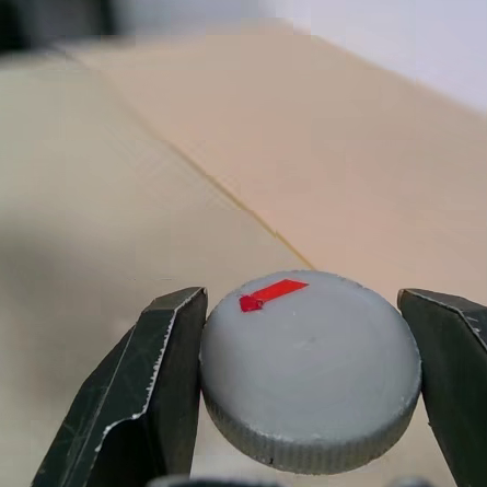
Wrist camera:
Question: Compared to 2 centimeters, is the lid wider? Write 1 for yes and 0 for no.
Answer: 1

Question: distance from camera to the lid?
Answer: 8.1 centimeters.

